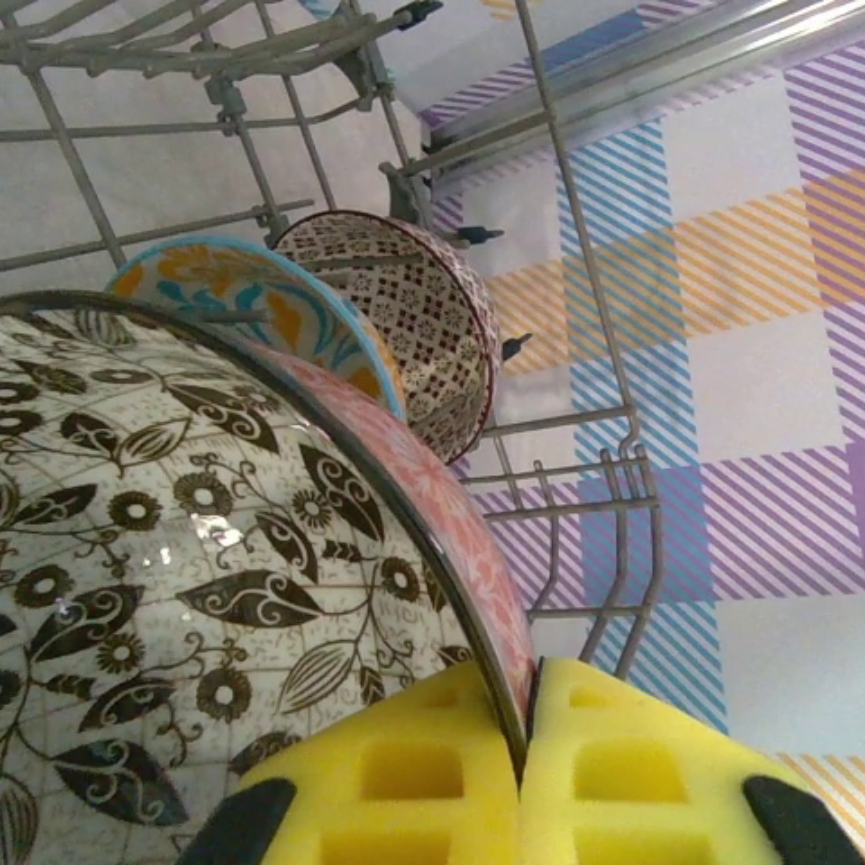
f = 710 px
How distant is the leaf-patterned bowl at <137, 543> from the gripper fingertips?
A) 0.05 meters B) 0.09 meters
B)
